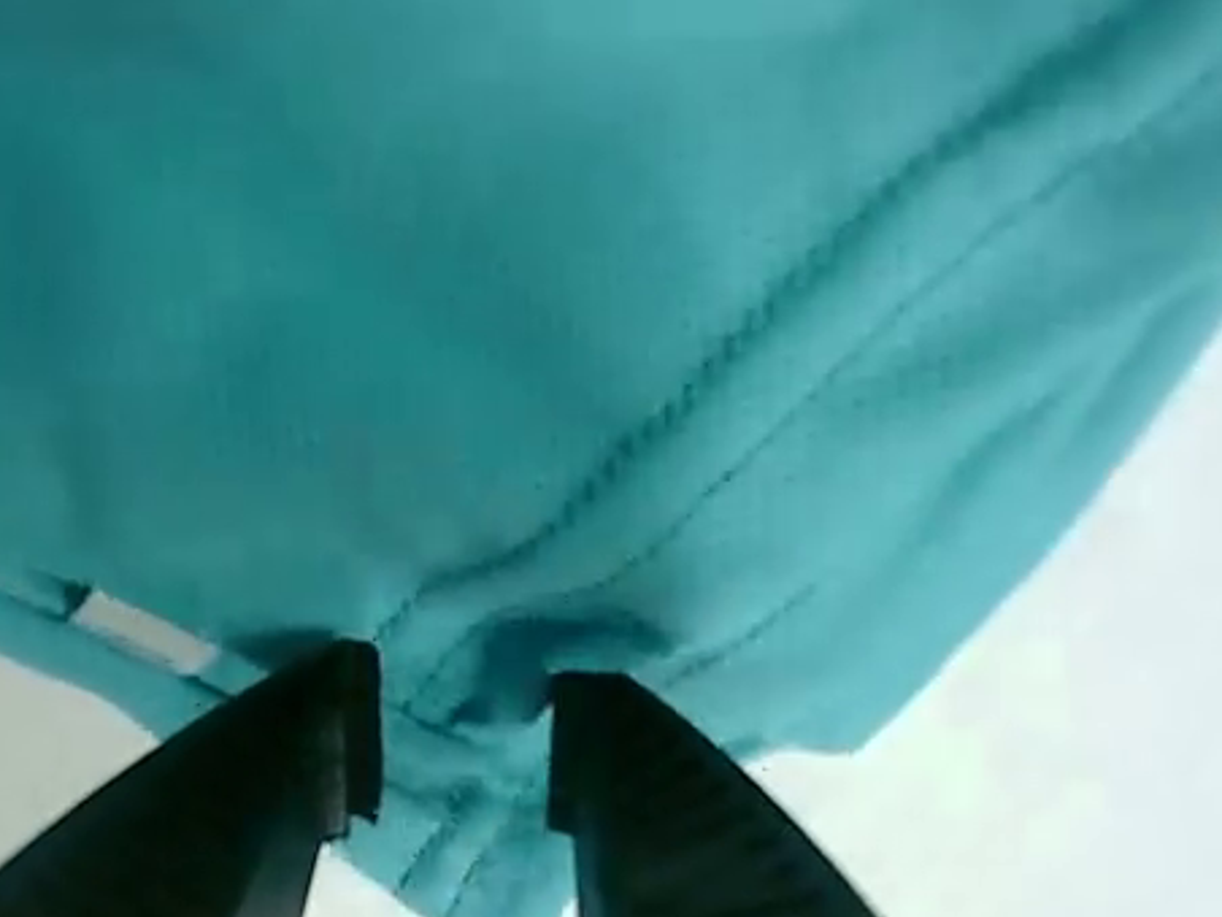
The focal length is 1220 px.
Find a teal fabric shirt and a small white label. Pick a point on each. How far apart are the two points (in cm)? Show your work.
Teal fabric shirt: at (498, 269), depth ~ 12.4 cm
Small white label: at (106, 618), depth ~ 13.7 cm
Offset in the image plane ~ 5.7 cm
Depth offset = 13.7 - 12.4 = 1.3 cm
Straight-line distance = sqrt(offset in the image plane**2 + depth offset**2) = sqrt(5.7**2 + 1.3**2) = 5.8 cm
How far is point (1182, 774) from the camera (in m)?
0.144
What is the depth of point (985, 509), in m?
0.131
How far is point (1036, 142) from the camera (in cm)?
12.2
